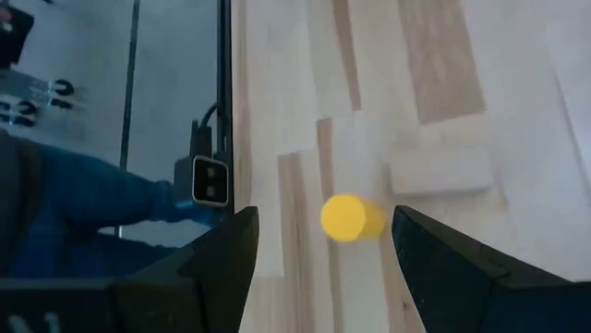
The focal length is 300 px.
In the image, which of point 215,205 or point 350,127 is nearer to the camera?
point 350,127

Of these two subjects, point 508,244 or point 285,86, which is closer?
point 508,244

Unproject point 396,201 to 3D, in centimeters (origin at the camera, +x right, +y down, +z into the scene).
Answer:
(7.8, 2.4, 23.4)

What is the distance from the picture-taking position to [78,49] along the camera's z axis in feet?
8.012

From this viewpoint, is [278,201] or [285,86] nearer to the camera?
[278,201]

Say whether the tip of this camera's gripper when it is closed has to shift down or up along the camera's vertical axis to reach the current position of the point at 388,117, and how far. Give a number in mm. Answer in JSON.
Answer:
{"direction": "up", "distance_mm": 62}

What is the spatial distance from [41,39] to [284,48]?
11.982 feet

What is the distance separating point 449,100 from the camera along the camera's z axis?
0.751 ft

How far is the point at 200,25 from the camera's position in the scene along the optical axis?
5.790 ft

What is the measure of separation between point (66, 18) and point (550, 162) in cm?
358.4

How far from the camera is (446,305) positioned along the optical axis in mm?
73

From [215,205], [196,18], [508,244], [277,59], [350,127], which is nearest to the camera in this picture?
[508,244]

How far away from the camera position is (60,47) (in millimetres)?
2597

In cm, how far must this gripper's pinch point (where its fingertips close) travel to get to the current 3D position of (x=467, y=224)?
14.9

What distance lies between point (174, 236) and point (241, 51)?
1.349 metres

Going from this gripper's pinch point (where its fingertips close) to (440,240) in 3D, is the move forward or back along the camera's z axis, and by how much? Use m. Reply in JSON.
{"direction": "back", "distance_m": 0.034}

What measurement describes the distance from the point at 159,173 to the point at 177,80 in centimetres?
56.4

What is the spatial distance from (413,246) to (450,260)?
0.058 ft

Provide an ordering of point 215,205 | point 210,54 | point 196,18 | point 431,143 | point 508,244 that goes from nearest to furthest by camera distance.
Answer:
point 508,244 → point 431,143 → point 215,205 → point 210,54 → point 196,18

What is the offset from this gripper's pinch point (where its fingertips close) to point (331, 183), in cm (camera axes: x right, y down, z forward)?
(2.0, -0.7, 15.2)

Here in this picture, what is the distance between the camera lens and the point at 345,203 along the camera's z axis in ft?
0.623

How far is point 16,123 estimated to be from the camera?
2450mm

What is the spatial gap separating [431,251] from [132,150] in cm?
206.8

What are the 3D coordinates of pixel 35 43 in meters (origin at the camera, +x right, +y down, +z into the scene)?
(-2.512, -1.210, 2.843)

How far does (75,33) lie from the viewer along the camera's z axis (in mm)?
2521

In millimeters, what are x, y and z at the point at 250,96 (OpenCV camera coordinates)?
(-50, -79, 322)

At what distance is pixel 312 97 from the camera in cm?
28.6
